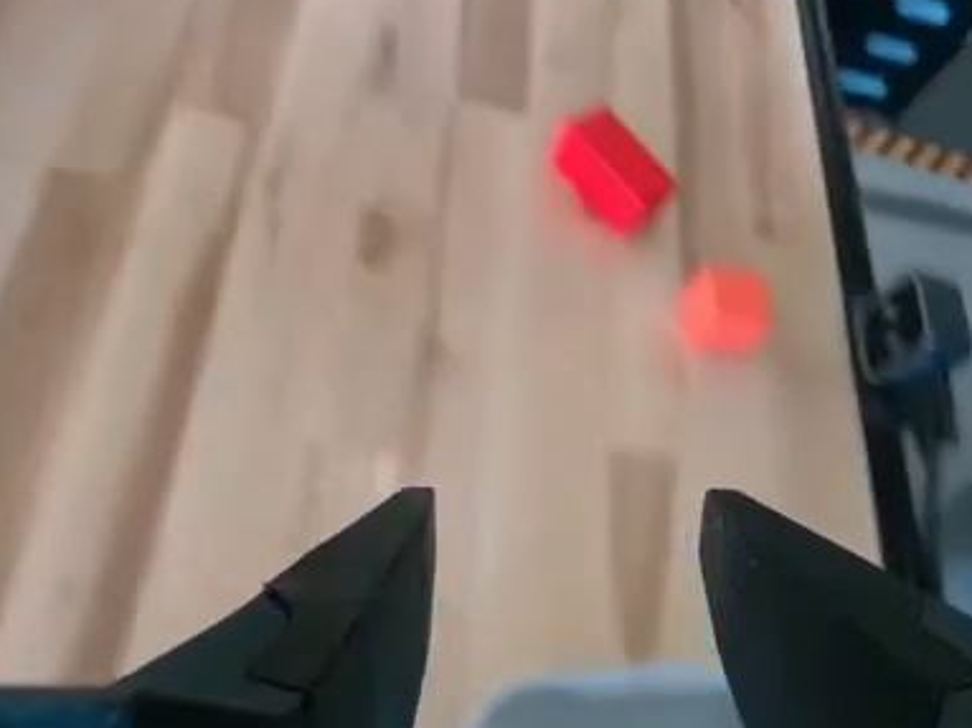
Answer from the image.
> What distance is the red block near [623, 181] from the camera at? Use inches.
approx. 16.2 inches
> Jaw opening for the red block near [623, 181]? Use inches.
approx. 1.6 inches
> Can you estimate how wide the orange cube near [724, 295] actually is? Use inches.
approx. 1.7 inches
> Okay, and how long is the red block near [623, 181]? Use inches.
approx. 2.6 inches
